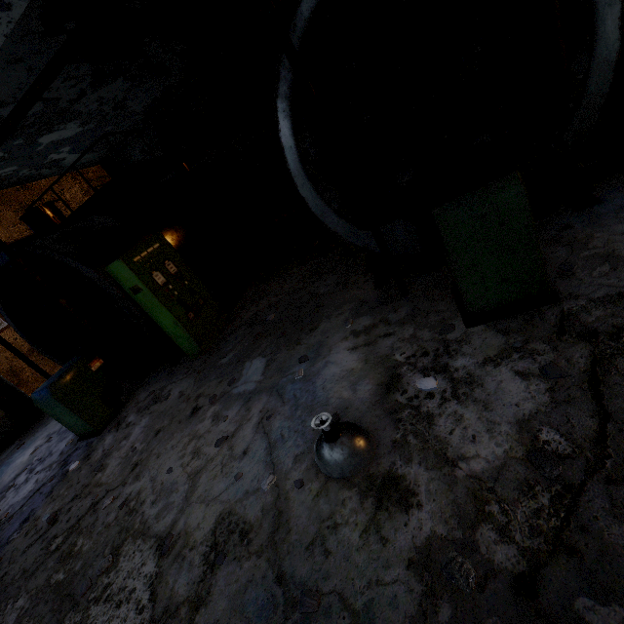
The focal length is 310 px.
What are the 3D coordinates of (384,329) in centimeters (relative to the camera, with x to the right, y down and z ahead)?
(95, 22, 409)

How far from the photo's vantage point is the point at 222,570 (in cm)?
262

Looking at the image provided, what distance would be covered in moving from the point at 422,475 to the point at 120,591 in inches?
122

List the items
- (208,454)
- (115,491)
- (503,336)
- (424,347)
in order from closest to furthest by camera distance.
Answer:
(503,336), (424,347), (208,454), (115,491)

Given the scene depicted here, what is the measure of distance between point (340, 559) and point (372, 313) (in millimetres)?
2962

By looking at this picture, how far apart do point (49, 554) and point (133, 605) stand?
2215 mm

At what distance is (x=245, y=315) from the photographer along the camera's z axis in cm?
728

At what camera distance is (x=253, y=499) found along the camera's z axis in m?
3.03

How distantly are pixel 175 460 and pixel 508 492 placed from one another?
12.8ft

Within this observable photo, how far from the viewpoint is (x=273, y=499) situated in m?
2.91

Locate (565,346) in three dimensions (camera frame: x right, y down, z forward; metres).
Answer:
(2.12, 0.29, 2.60)

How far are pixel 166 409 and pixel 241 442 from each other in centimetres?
246

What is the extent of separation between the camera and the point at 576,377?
2.36 m

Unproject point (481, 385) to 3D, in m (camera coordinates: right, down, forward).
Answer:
(1.48, 0.64, 2.72)

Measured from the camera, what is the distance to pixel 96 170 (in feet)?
54.1

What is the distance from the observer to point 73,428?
20.7 ft

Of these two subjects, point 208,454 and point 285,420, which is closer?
point 285,420

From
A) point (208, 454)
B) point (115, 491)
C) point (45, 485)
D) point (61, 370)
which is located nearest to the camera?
point (208, 454)

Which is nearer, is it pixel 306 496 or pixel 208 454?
pixel 306 496

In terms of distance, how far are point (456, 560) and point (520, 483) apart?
25.0 inches

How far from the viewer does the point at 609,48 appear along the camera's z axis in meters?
3.07

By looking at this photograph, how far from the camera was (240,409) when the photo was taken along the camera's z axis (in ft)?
14.3

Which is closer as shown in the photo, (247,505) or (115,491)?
(247,505)
